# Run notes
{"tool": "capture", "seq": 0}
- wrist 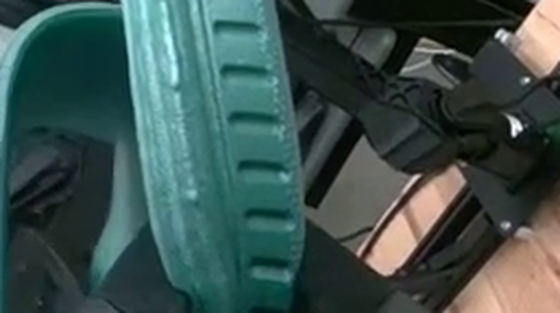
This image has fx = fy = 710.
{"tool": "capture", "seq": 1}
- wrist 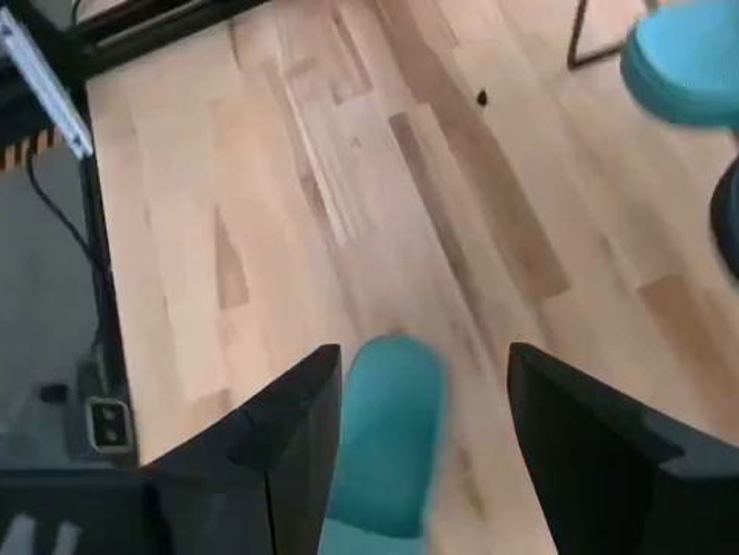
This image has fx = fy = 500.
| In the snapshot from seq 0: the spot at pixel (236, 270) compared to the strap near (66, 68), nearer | the spot at pixel (236, 270) |
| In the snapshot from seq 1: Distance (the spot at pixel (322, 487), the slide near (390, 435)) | 12.0 inches |
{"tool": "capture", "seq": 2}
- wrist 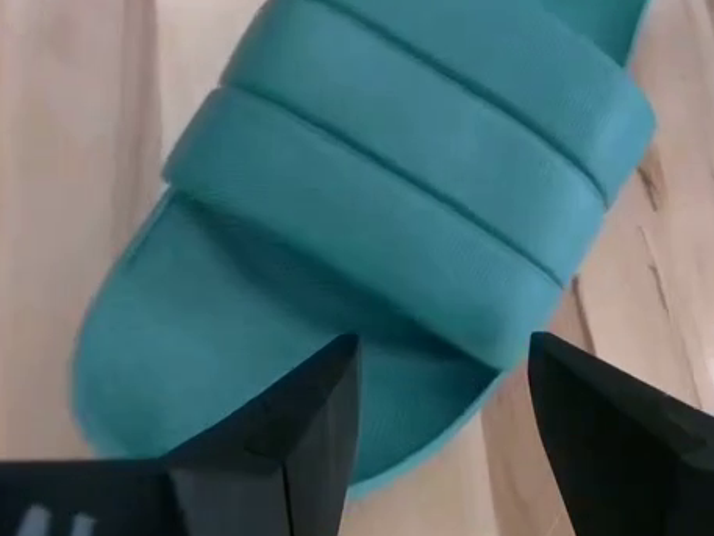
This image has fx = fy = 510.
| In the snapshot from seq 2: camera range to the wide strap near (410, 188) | 4.6 inches |
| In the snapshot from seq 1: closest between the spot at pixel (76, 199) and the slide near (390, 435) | the slide near (390, 435) |
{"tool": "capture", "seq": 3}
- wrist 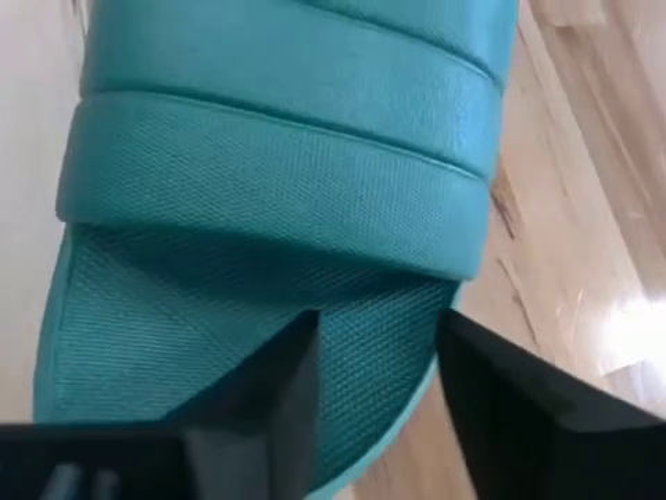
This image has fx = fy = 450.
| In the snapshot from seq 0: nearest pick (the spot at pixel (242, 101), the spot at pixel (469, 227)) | the spot at pixel (242, 101) |
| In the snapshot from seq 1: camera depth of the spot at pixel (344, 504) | 14.6 inches |
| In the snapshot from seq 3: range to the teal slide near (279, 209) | 3.4 inches |
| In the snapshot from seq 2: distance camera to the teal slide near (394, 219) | 4.6 inches |
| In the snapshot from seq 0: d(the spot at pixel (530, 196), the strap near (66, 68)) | 25.0 inches |
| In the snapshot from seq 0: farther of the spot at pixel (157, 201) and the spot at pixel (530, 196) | the spot at pixel (530, 196) |
